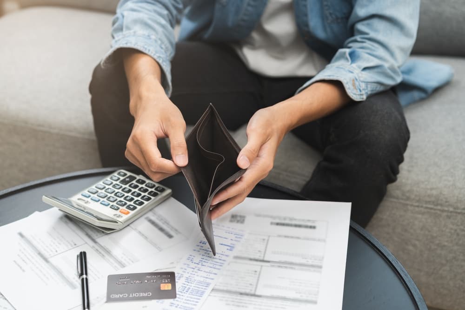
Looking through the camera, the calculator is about 93.0 centimetres away.
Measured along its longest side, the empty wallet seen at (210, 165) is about 18.3 centimetres.
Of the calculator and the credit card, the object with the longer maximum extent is the calculator.
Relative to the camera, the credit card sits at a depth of 81.2 centimetres.
